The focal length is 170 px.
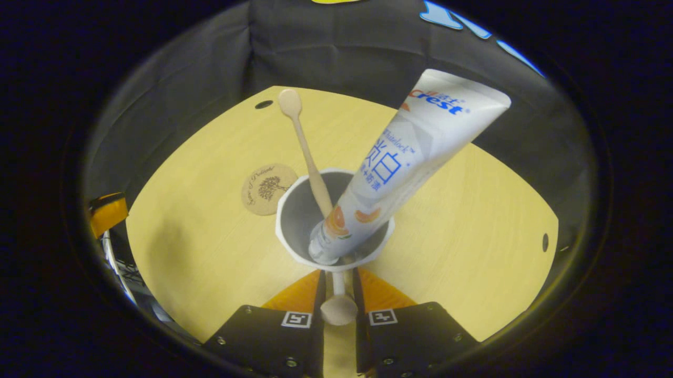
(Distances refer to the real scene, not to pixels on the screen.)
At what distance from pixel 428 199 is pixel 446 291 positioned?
154 millimetres

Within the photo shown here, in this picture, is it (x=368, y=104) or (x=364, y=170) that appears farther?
(x=368, y=104)

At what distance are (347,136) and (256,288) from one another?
0.32 meters

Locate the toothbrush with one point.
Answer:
(308, 157)

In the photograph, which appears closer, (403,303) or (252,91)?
(403,303)

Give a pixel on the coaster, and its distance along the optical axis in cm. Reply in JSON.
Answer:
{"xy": [268, 181], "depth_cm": 24.6}

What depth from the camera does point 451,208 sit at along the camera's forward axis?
211 millimetres

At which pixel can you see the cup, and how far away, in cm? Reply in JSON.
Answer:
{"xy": [298, 216], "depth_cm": 13.6}

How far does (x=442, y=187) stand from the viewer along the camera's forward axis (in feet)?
0.77

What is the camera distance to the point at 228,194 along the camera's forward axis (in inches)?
9.41

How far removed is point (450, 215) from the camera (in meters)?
0.20

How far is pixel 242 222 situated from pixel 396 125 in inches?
9.22

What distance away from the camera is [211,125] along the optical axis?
1.251ft

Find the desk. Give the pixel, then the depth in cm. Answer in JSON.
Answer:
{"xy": [473, 210], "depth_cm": 20.5}

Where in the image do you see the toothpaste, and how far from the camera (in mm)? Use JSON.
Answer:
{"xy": [400, 163], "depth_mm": 65}

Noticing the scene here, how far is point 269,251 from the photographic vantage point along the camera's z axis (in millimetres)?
190

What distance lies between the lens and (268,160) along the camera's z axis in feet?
0.90

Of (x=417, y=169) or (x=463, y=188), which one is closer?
(x=417, y=169)

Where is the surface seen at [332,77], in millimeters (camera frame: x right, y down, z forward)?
(-18, -489, 486)

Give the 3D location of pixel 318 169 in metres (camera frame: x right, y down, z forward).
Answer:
(-0.029, -0.042, 0.257)

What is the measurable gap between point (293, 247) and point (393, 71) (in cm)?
55.5

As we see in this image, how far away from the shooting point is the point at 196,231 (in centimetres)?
20.3
